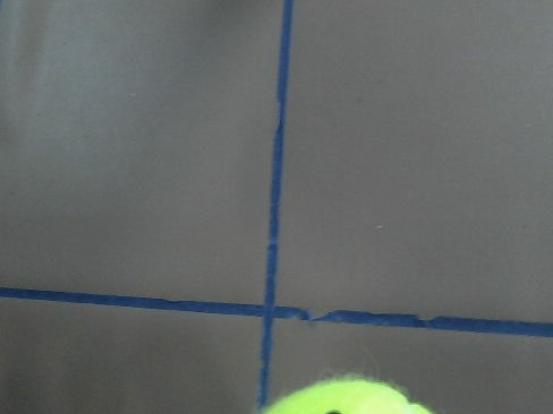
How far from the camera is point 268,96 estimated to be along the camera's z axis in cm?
49.4

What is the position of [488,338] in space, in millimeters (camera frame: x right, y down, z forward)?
(155, 96, 373)

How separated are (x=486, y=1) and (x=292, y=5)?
0.577 feet

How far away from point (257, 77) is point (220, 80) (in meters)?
0.04

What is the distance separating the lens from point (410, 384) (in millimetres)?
387

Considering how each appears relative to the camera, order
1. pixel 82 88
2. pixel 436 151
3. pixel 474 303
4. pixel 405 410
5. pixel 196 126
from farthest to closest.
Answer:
1. pixel 82 88
2. pixel 196 126
3. pixel 436 151
4. pixel 474 303
5. pixel 405 410

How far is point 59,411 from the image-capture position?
510 millimetres

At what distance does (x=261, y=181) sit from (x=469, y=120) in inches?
7.30

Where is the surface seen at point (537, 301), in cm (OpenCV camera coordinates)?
(18.7, 6.8, 36.5)

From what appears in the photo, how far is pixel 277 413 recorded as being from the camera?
0.15 meters

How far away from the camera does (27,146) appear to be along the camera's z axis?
1.993 feet

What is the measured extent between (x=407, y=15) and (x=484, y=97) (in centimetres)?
10.4

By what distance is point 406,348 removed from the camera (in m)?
0.39

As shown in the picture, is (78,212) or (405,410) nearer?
(405,410)

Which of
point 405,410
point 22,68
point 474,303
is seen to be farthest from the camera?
point 22,68

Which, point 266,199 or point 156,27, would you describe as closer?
point 266,199

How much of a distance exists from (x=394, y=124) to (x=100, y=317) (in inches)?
13.08

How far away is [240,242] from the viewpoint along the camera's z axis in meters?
0.47

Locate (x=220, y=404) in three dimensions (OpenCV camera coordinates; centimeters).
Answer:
(-4.8, 16.9, 44.5)

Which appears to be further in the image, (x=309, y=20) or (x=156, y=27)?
(x=156, y=27)

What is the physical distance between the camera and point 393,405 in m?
0.14

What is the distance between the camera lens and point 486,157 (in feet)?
1.32

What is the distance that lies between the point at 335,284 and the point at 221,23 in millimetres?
290
